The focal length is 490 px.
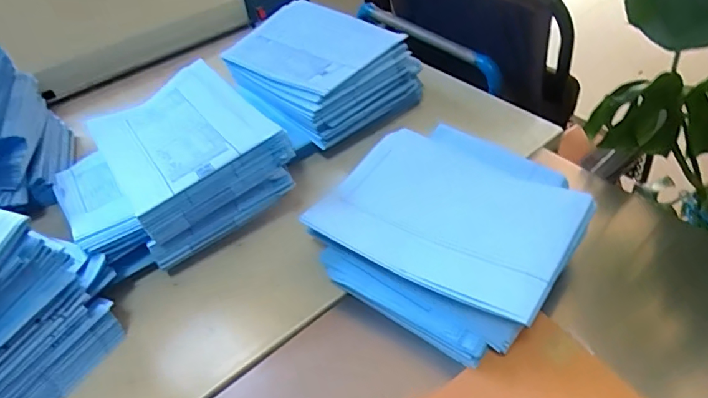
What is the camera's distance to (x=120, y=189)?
704 mm

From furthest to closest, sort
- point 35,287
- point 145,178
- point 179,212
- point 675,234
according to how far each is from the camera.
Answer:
1. point 675,234
2. point 145,178
3. point 179,212
4. point 35,287

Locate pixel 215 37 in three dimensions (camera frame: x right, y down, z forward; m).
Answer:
(-0.319, -0.373, 1.158)

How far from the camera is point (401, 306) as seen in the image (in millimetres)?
580

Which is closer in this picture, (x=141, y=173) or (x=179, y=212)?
(x=179, y=212)

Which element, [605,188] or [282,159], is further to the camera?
[605,188]

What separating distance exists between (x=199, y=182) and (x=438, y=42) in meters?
0.64

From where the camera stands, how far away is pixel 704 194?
81.3cm

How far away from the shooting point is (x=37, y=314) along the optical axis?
525mm

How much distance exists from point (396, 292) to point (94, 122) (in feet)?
1.92

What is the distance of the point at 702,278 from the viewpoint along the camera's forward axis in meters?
0.88

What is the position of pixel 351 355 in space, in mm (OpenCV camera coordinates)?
(-3, 202, 624)

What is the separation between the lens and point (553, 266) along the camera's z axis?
19.74 inches

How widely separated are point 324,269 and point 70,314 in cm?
29.0

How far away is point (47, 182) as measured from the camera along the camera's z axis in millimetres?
792

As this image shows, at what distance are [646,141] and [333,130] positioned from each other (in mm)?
587

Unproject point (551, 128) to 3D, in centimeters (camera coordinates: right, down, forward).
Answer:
(35.5, -12.6, 86.4)

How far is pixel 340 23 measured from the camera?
912mm

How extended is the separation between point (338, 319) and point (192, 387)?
0.19 meters

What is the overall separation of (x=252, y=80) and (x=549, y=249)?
606 millimetres

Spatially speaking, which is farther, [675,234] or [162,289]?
[675,234]

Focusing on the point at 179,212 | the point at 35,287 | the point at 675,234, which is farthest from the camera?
the point at 675,234

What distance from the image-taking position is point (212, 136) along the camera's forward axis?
0.68m
